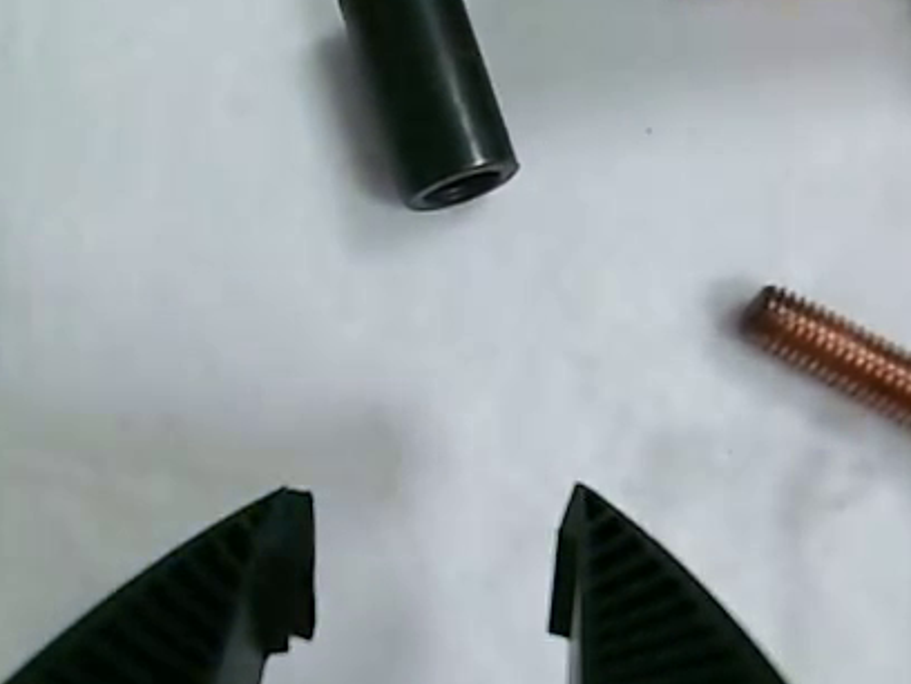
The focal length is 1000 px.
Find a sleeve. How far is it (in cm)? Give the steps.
Position in the image: (427, 79)
Endpoints: (374, 95), (484, 58)
Size in the image = √((484 - 374)² + (95 - 58)²) = 116 px
Real size ≈ 1.8 cm
Distance from the camera = focal length × real size / size in the image = 1000 × 1.8 / 116 = 15.5 cm
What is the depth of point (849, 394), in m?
0.16
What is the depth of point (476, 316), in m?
0.17
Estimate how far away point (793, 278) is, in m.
0.17
